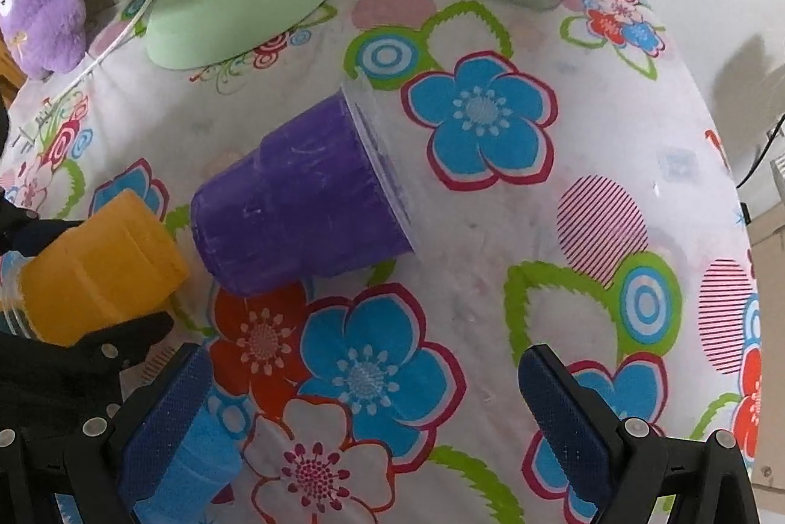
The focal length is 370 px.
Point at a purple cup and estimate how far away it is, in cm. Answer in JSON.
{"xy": [308, 206], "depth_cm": 11.2}
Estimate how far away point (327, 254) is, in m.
0.122
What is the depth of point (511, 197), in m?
0.165
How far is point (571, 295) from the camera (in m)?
0.146
